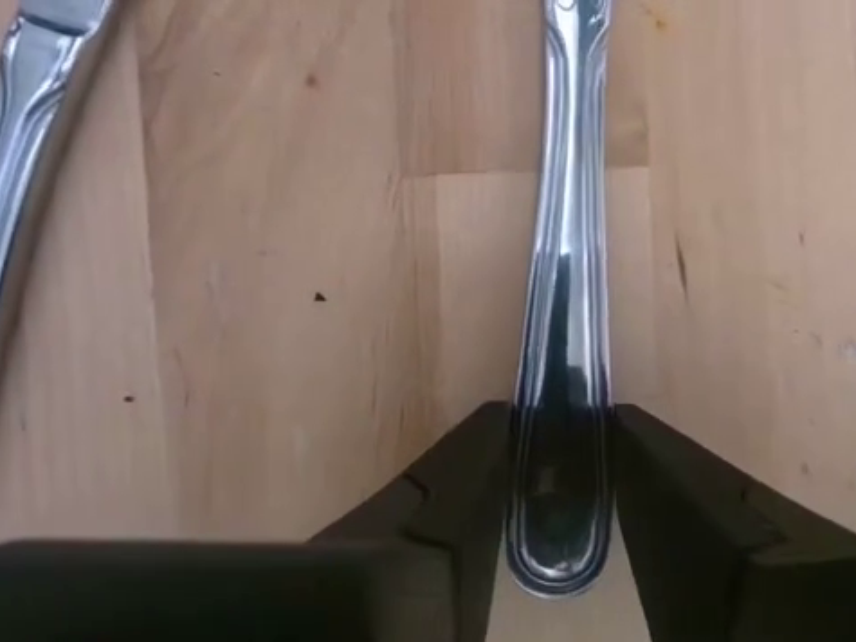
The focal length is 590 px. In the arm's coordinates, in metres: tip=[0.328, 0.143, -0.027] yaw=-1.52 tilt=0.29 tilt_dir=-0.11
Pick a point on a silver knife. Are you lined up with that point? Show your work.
Silver knife: at (29, 152)
Spot straight below the gripper: (567, 428)
Offset right in the image ≈ -0.080 m
Offset up in the image ≈ 0.045 m
Image right, in the arm's axes = (cos(yaw), sin(yaw)) = (cos(-1.52), sin(-1.52)) = (0.051, -0.999)
Image up, in the arm's axes = (-sin(yaw), cos(yaw)) = (0.999, 0.051)
Move = offset right · image right + offset up · image up = -0.080 · (0.051, -0.999) + 0.045 · (0.999, 0.051) = (0.041, 0.082) m
New position = tip + move = (0.328, 0.143) + (0.041, 0.082) = (0.369, 0.225) m
Distance to move = √(0.041² + 0.082²) = 0.092 m
Lined up (within 0.02 m)? 0.092 ≥ 0.02, so no
